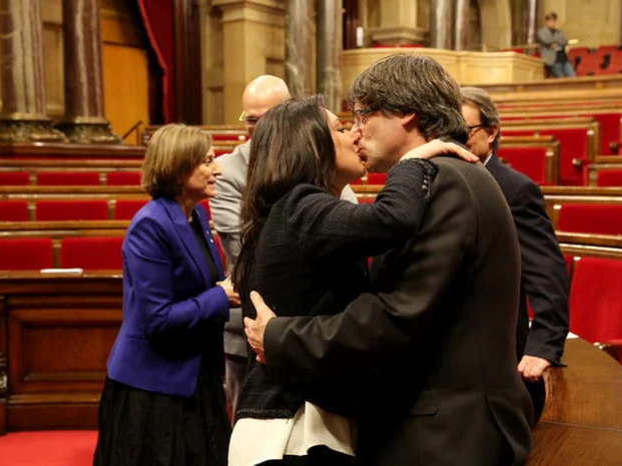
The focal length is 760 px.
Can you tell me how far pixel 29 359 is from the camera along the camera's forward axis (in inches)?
119

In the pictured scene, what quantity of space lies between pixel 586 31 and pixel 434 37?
13.0 ft

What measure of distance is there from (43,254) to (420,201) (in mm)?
2802

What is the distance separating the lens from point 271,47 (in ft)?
32.6

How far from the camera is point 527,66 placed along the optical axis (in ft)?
36.7

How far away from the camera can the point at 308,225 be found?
1102 mm

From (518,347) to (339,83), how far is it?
8648 millimetres

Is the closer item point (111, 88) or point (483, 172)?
point (483, 172)

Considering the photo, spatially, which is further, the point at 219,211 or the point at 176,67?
the point at 176,67

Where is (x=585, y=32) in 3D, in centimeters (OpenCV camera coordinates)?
(491, -359, 1362)

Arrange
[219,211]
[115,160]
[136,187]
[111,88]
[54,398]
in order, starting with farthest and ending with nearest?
1. [111,88]
2. [115,160]
3. [136,187]
4. [54,398]
5. [219,211]

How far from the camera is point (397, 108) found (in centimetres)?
112

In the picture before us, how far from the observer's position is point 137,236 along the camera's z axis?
6.17ft

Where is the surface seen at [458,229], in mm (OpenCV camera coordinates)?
(199, -5, 1026)

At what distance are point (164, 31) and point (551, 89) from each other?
191 inches

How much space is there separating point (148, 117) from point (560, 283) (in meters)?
8.94

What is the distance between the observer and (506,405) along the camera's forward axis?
42.1 inches

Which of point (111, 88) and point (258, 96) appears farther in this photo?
point (111, 88)

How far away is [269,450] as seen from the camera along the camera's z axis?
3.80ft

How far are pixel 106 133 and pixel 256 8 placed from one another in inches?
124

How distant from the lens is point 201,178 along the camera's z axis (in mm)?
1988

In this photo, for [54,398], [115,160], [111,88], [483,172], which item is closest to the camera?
[483,172]

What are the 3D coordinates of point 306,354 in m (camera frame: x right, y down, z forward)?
(-0.01, 0.17, 1.06)
